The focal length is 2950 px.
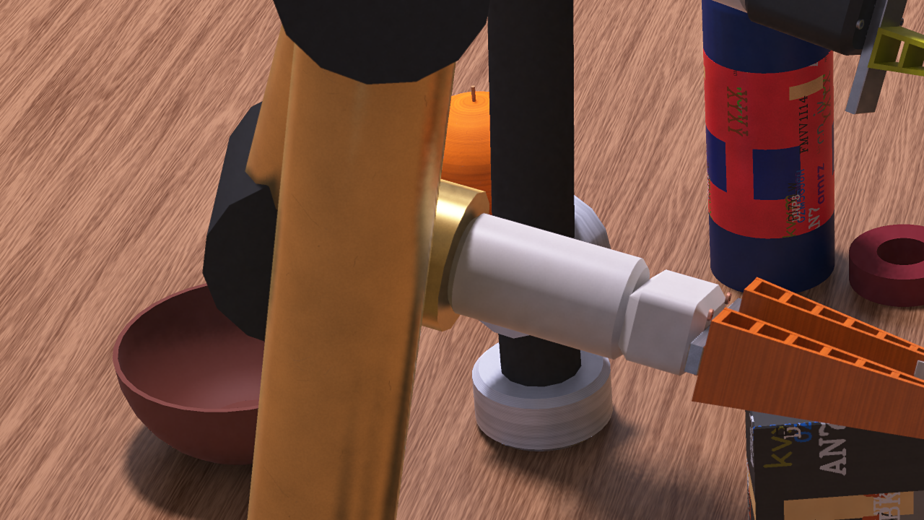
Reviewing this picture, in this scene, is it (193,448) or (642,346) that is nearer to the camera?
(642,346)

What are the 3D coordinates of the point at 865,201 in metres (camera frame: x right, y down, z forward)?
(0.255, -0.037, 1.863)

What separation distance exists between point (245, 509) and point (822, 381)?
549mm

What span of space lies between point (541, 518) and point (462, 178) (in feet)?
1.018

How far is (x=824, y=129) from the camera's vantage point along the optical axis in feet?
5.685

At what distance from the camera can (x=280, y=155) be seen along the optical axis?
1.156 metres

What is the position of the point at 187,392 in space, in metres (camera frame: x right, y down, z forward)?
(-0.159, 0.077, 1.704)

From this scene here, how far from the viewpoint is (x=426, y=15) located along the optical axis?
40.83 inches

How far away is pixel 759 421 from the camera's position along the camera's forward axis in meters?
1.333

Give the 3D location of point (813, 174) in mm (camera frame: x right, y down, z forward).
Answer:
(207, -50, 1739)

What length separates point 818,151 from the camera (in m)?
1.735

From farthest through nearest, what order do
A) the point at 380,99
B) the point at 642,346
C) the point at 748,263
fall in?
the point at 748,263
the point at 642,346
the point at 380,99

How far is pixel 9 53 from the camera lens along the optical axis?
7.012ft

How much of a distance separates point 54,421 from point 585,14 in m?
0.591

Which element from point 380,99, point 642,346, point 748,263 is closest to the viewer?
point 380,99

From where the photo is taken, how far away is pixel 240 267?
1197 millimetres

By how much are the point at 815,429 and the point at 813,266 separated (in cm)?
45.0

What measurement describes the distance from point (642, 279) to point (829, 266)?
609mm

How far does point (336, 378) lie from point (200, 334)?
1.949 feet

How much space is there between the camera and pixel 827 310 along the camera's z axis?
1.212 meters

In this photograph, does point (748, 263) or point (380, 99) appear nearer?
point (380, 99)

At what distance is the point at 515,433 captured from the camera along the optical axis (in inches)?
64.62
